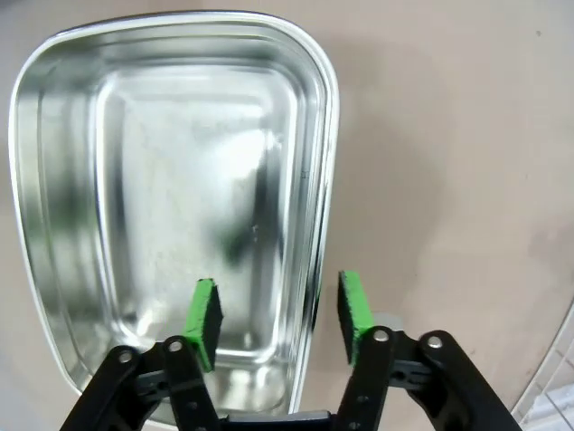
What is the distance between the pan near (x=179, y=179) and pixel (x=287, y=258), measured point to point (centimetres)? Number only.
6.6

How far away from the viewer does pixel (x=169, y=232) sit (centimetres)? Number only.
16.1

what is distance of pixel (x=211, y=157) to the camera
Report lengths in centimetres. Number only.
15.1

